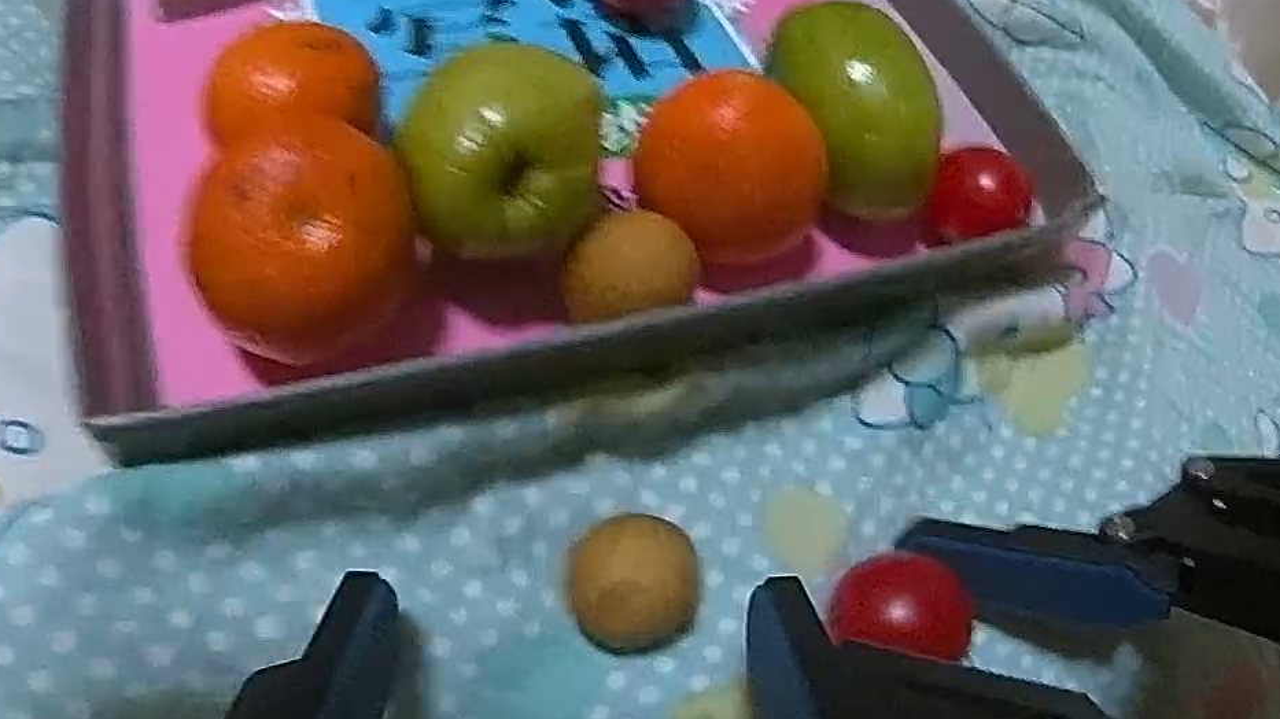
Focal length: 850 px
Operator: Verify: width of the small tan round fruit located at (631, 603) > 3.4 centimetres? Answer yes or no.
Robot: no
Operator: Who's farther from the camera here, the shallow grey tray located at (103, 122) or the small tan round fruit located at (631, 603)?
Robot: the shallow grey tray
